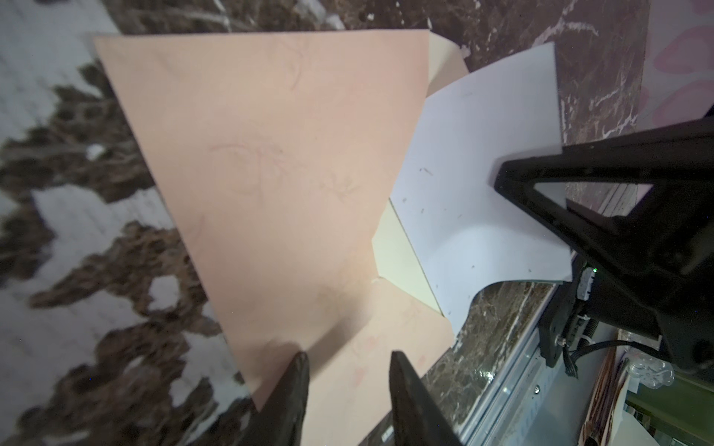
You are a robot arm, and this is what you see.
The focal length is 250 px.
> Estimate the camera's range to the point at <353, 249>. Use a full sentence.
The point at <353, 249> sits 103mm from the camera.
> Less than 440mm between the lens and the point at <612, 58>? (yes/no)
Yes.
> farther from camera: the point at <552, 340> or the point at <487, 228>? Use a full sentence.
Between the point at <552, 340> and the point at <487, 228>, the one lying at greater depth is the point at <552, 340>.
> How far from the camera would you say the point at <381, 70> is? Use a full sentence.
From where the picture was taken, the point at <381, 70> is about 97mm away.
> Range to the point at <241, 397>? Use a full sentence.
The camera sees the point at <241, 397> at a depth of 86mm.
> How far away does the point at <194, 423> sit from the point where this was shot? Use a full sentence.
Along the camera's viewing axis, the point at <194, 423> is 79mm out.
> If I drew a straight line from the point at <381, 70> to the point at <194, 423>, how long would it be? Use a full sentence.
The vector from the point at <381, 70> to the point at <194, 423> has a length of 131mm.
